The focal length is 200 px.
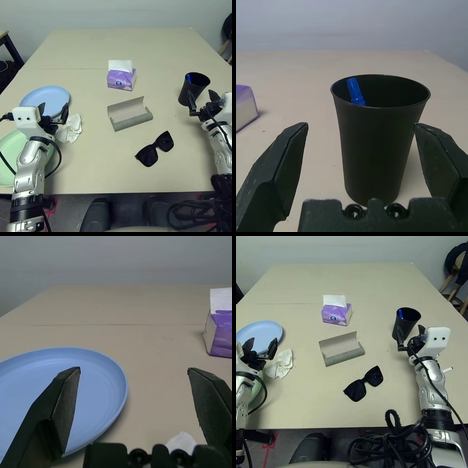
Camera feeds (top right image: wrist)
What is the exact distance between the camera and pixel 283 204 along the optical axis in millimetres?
82

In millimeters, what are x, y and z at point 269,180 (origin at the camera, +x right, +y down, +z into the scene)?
(-31, 24, 74)

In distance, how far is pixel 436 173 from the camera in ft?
0.316

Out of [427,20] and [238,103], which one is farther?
[427,20]

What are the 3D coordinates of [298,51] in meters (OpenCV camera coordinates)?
(-0.273, -0.326, 1.009)

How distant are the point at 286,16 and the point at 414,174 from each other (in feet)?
3.790

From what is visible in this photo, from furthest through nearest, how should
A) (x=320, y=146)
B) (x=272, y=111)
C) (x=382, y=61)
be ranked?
(x=382, y=61)
(x=272, y=111)
(x=320, y=146)

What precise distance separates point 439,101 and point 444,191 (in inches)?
16.77

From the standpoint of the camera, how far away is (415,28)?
3.838 feet

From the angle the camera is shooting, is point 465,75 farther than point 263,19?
No

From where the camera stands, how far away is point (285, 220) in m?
0.193

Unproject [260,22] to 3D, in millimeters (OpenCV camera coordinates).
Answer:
(-530, -545, 1129)

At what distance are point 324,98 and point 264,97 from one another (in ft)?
0.470

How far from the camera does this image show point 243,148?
289mm

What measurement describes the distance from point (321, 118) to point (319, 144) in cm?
8.1

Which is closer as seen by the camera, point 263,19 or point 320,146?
point 320,146

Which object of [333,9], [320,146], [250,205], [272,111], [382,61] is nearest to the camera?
[250,205]

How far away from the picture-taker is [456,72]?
73.0cm

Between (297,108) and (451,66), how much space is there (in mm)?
652

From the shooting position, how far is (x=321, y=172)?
254 mm

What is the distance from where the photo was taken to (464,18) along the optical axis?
1.156 meters

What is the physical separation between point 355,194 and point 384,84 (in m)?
0.119

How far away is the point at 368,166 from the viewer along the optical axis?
0.604 feet
